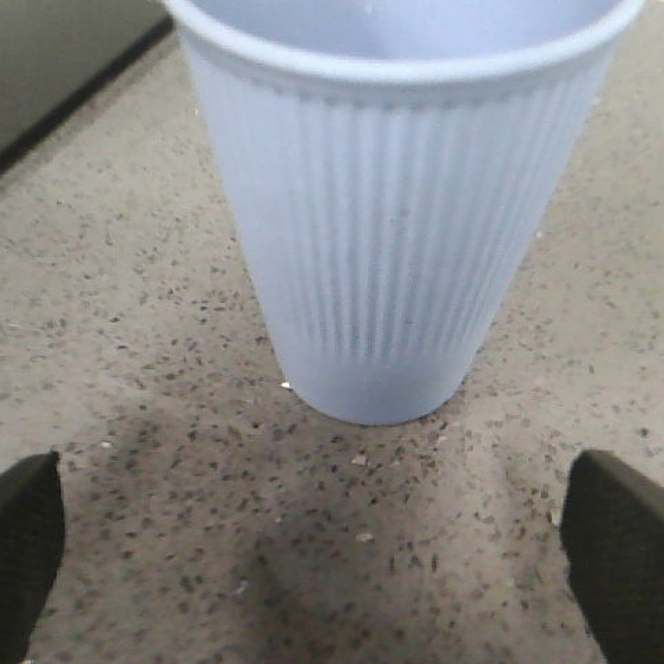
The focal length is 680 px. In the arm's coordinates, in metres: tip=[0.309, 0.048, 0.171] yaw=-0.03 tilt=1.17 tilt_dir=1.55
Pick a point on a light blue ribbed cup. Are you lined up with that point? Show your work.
Light blue ribbed cup: at (394, 137)
Where the gripper would land if lowered straight down: (337, 614)
Offset right in the image ≈ 0.013 m
Offset up in the image ≈ 0.027 m
Image right, in the arm's axes = (cos(yaw), sin(yaw)) = (cos(-0.03), sin(-0.03)) = (1.000, -0.030)
Image up, in the arm's axes = (-sin(yaw), cos(yaw)) = (0.030, 1.000)
Move = offset right × image right + offset up × image up = 0.013 × (1.000, -0.030) + 0.027 × (0.030, 1.000) = (0.014, 0.027) m
Target = tip + move = (0.309, 0.048) + (0.014, 0.027) = (0.323, 0.075) m
Distance to move = √(0.014² + 0.027²) = 0.030 m
Lined up (within 0.02 m)? 0.030 ≥ 0.02, so no
